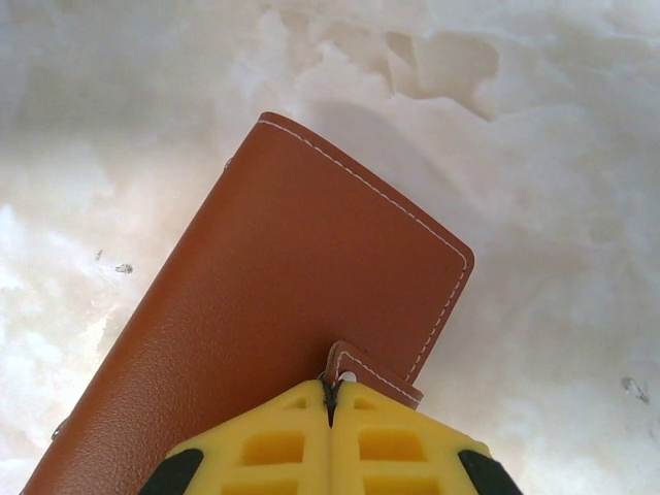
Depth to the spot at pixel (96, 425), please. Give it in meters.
0.098

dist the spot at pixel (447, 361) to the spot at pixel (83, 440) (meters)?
0.108

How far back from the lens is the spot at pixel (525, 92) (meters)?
0.138

